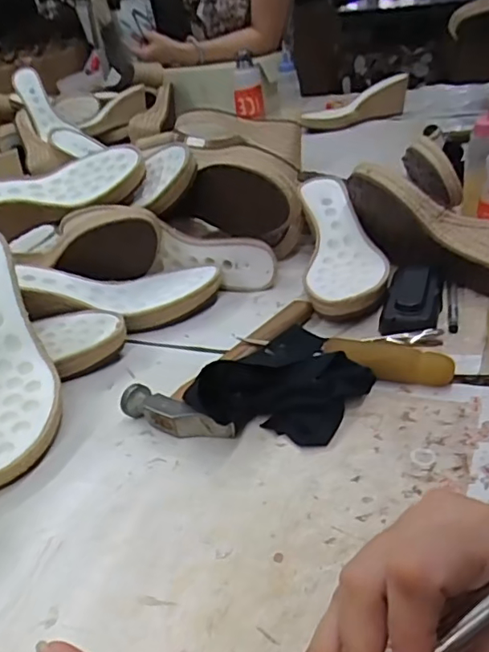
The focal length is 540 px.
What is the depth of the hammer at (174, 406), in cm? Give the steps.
Edge pixels: (120, 410), (311, 311)
True size parallel to the image plane ≈ 18.9 cm
Apparent size = √((311 - 120)² + (410 - 311)²) = 215 px
Distance from the camera = focal length · true size / apparent size = 540 · 18.9 / 215 = 47.5 cm
